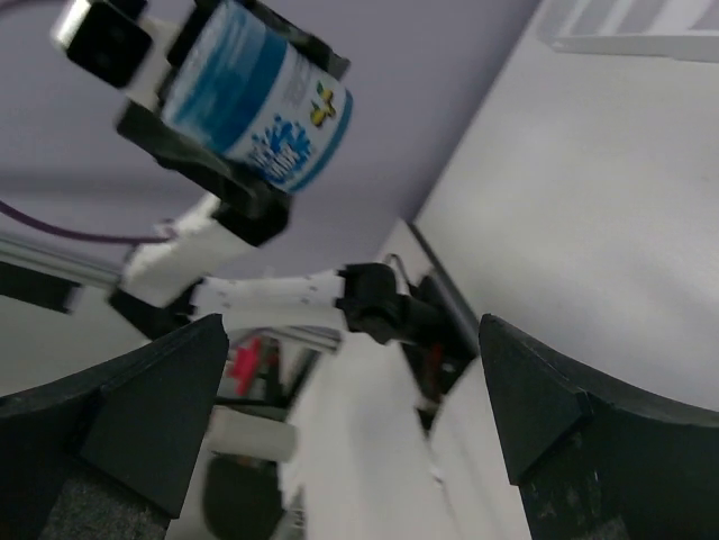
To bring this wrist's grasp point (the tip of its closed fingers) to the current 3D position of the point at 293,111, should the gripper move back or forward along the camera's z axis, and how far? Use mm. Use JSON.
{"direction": "forward", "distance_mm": 49}

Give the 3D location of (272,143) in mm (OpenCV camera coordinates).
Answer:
(-45, -57, 203)

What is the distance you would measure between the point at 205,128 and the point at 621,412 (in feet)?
0.613

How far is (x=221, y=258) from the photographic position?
0.463 meters

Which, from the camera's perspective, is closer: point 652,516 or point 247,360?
point 652,516

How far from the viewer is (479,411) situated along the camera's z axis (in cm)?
47.8

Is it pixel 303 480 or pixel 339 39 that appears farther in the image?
pixel 303 480

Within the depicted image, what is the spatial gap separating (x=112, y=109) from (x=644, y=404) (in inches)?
30.82

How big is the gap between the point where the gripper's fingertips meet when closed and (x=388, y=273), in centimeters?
41.0

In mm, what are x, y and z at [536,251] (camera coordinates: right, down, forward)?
(186, -17, 490)

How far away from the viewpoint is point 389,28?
2.262 ft

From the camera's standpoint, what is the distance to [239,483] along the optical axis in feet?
6.039

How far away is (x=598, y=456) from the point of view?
0.236 feet

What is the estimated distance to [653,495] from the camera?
6.0 cm

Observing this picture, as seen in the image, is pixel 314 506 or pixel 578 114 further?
pixel 314 506

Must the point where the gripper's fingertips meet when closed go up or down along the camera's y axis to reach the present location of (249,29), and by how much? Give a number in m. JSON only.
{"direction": "up", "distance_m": 0.120}

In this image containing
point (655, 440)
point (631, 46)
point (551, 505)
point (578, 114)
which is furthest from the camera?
point (578, 114)

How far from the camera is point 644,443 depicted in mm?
60

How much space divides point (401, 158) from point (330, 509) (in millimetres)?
610

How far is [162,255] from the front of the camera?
1.568 feet

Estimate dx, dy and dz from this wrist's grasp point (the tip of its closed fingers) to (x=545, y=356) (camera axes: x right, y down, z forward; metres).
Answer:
(0.047, 0.002, -0.046)

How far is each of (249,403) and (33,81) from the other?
3.727 ft

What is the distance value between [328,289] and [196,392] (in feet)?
1.389

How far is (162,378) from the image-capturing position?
0.336 feet

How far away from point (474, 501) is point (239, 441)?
1.992 feet

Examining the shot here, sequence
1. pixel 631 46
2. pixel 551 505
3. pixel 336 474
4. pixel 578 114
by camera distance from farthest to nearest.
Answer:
pixel 336 474 > pixel 578 114 > pixel 631 46 > pixel 551 505

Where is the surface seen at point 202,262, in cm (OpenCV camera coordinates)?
(-17.9, -0.5, 47.3)
